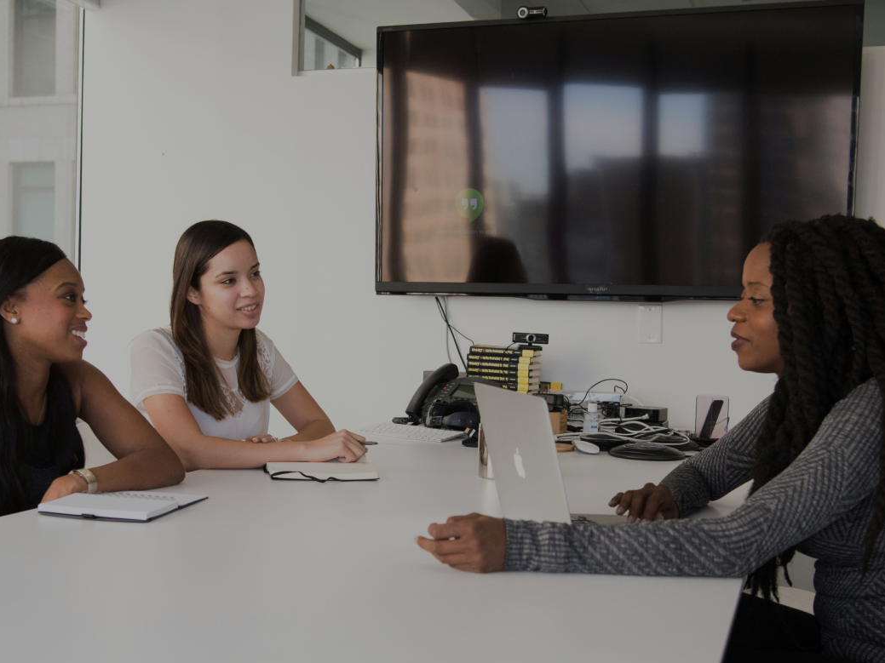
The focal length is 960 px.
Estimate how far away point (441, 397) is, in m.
2.943
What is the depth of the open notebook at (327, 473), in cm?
199.1
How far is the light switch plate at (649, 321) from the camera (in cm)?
348.2
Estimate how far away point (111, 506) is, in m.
1.575
